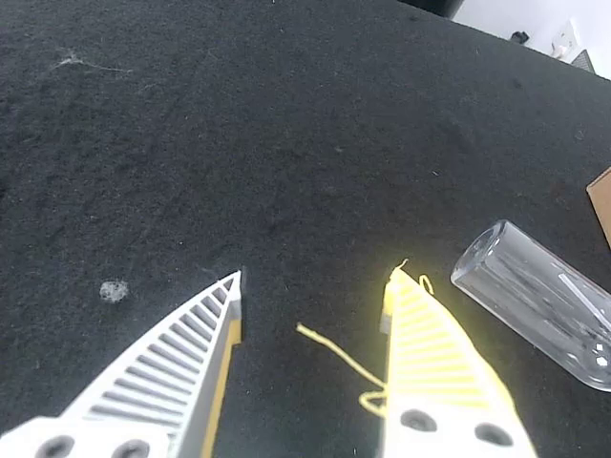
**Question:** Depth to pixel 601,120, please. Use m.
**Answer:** 0.363 metres or so.

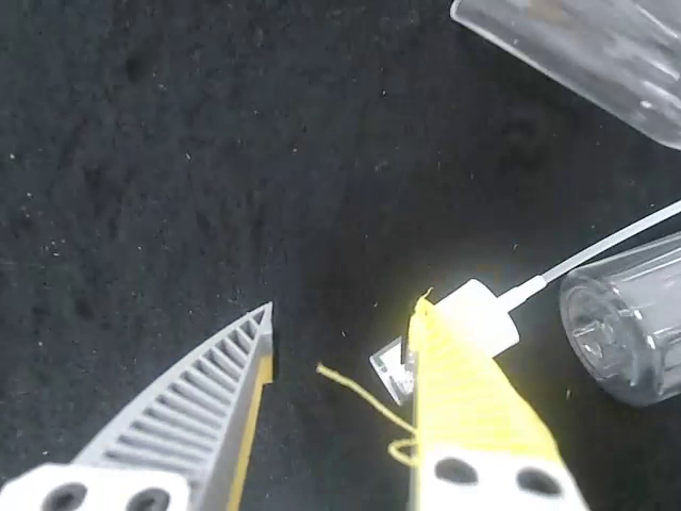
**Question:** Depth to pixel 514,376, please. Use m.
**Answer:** 0.166 metres or so.

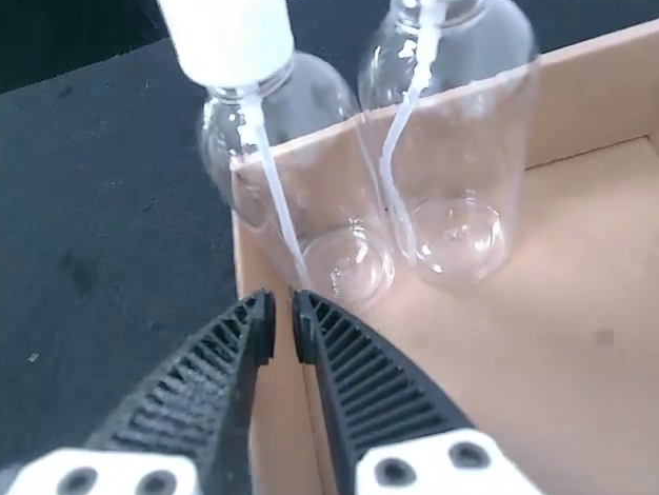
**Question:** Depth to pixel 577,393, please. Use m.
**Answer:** 0.146 metres or so.

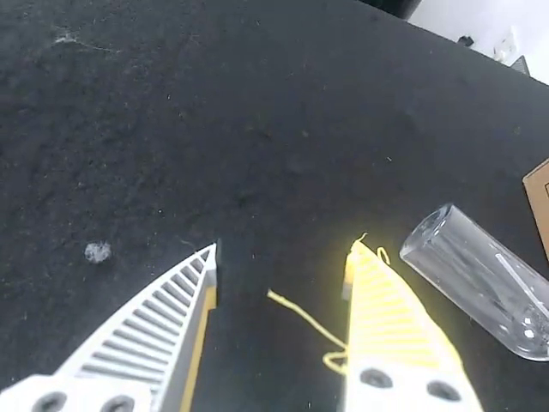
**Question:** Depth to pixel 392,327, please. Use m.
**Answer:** 0.096 metres or so.

